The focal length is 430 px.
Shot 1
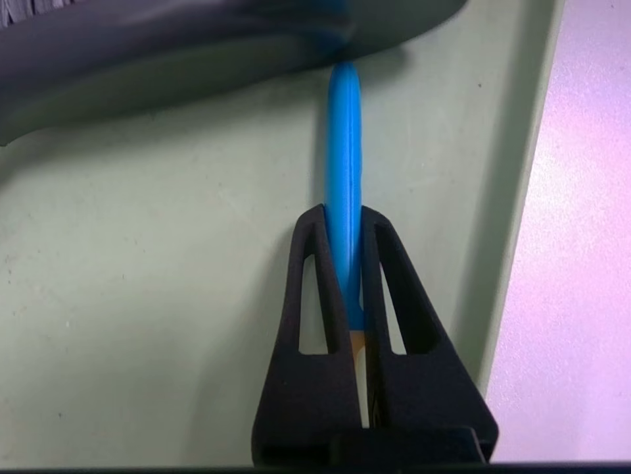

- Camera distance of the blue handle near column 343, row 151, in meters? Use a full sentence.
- Seen from the camera, the blue handle near column 343, row 151 lies at a depth of 0.125 metres.
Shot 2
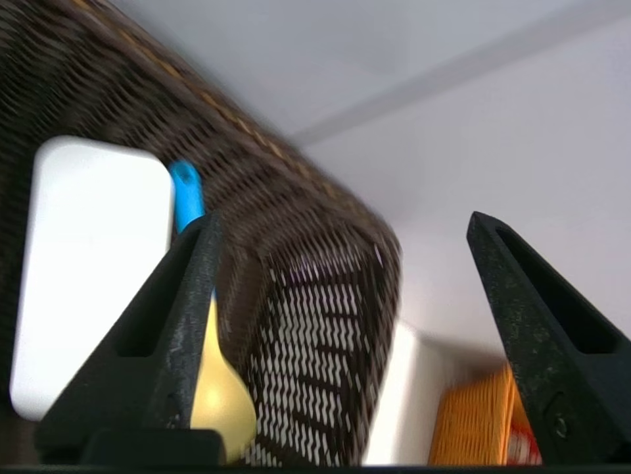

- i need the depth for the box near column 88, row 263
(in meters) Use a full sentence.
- The distance from the camera to the box near column 88, row 263 is 0.208 metres.
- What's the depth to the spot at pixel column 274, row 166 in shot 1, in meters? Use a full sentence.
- The camera depth at the spot at pixel column 274, row 166 in shot 1 is 0.145 metres.
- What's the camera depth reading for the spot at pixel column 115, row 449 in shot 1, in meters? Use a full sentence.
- Seen from the camera, the spot at pixel column 115, row 449 in shot 1 lies at a depth of 0.136 metres.
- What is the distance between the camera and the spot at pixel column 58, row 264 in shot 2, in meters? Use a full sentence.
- Along the camera's viewing axis, the spot at pixel column 58, row 264 in shot 2 is 0.202 metres out.
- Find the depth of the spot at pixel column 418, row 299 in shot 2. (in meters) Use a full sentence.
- Measured from the camera, the spot at pixel column 418, row 299 in shot 2 is 0.384 metres away.
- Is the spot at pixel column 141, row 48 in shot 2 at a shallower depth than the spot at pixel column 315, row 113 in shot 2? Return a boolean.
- True
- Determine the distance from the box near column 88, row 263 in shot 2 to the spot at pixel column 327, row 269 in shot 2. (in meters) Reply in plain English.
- Straight-line distance, the box near column 88, row 263 in shot 2 to the spot at pixel column 327, row 269 in shot 2: 0.152 metres.
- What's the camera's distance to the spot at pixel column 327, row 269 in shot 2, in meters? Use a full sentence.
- Measured from the camera, the spot at pixel column 327, row 269 in shot 2 is 0.298 metres away.
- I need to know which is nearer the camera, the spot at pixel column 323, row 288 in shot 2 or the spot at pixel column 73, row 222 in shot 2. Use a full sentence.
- Comparing the spot at pixel column 323, row 288 in shot 2 and the spot at pixel column 73, row 222 in shot 2, the smaller distance from the camera belongs to the spot at pixel column 73, row 222 in shot 2.
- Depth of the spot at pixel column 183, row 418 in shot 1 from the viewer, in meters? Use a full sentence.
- The estimated depth of the spot at pixel column 183, row 418 in shot 1 from the camera is 0.137 metres.
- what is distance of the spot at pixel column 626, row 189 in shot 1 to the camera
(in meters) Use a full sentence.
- The camera is separated from the spot at pixel column 626, row 189 in shot 1 by 0.151 metres.
